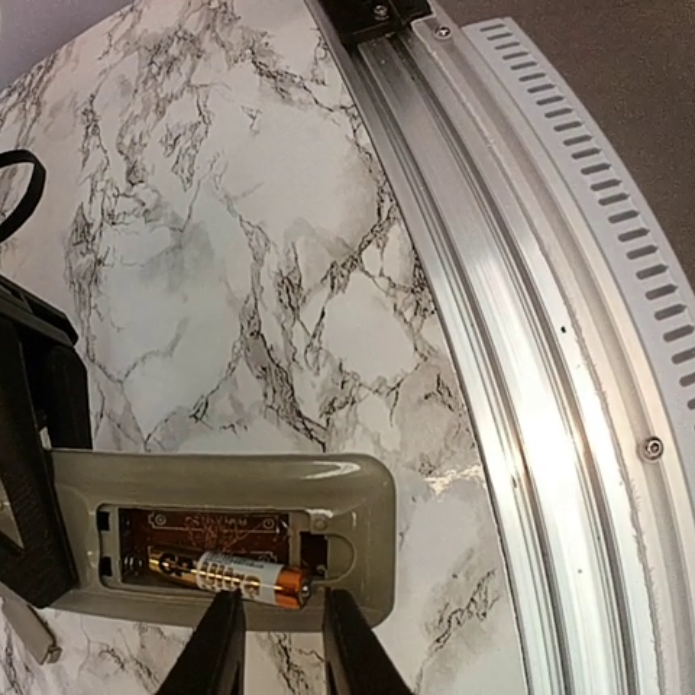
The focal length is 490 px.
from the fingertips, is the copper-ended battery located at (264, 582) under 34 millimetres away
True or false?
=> true
